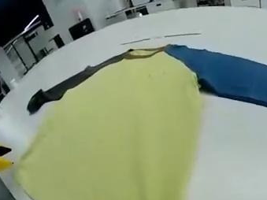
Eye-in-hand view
Question: Please tell me the depth of the grey sleeve at x=68, y=83 as seen from the camera.
Answer: 49.8 cm.

Question: How distant is the surface at x=120, y=25 from the surface at x=85, y=94?
Answer: 80.6 cm.

Question: From where the camera stands, is the surface at x=203, y=11 or the surface at x=120, y=25 closer?
Answer: The surface at x=203, y=11.

Question: Relative to the surface at x=261, y=119, how far back does the surface at x=65, y=53 sit?
Answer: 91.3 cm.

Question: Please tell me the depth of the surface at x=203, y=4 as seen from the camera.
Answer: 399.4 cm.

